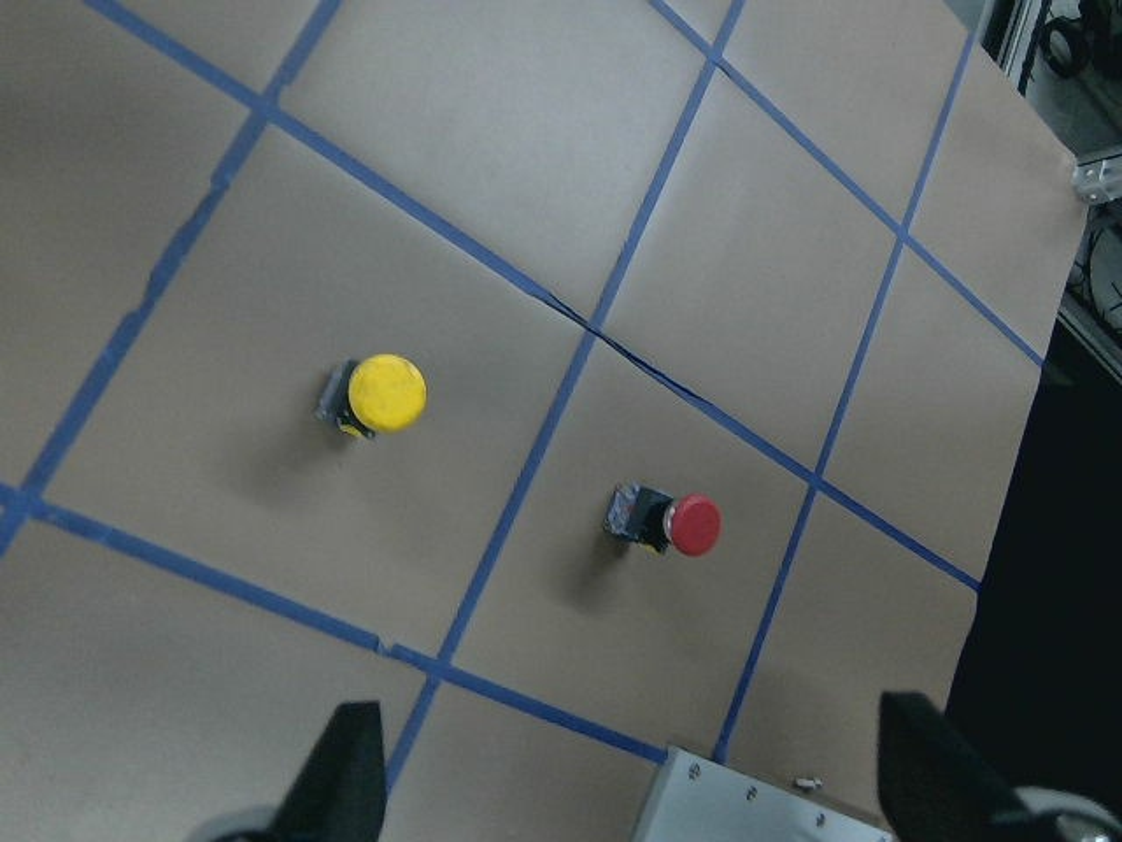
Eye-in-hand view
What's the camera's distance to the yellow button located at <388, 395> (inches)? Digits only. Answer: 15.7
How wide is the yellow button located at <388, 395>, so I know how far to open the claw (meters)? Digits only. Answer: 0.037
